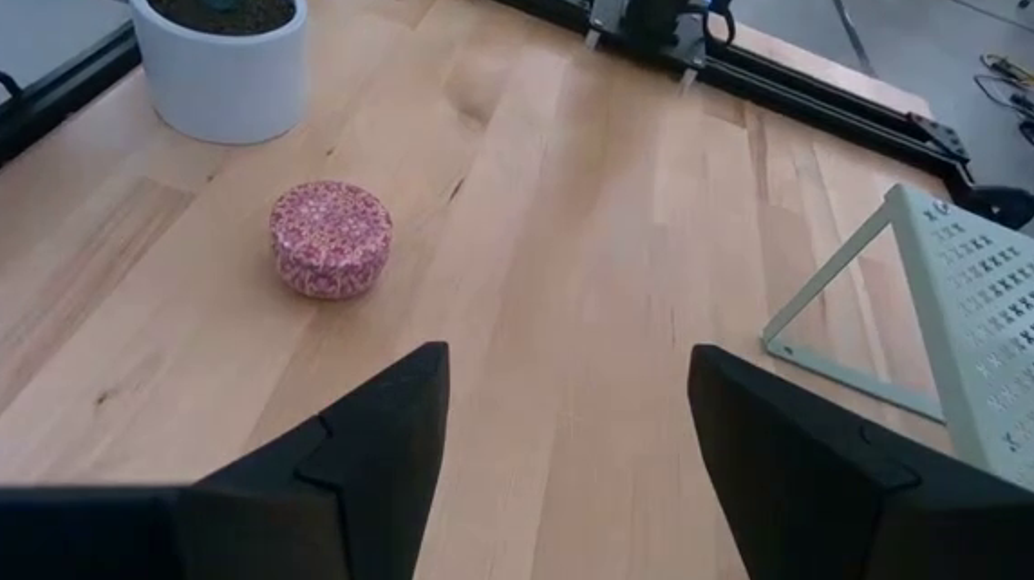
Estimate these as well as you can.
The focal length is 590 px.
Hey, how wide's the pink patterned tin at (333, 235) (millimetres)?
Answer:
57 mm.
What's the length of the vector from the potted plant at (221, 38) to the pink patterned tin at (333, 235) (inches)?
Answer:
5.1 in.
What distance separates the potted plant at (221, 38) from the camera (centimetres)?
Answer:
31.8 cm.
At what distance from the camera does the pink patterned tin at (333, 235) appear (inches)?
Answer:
11.8 in.
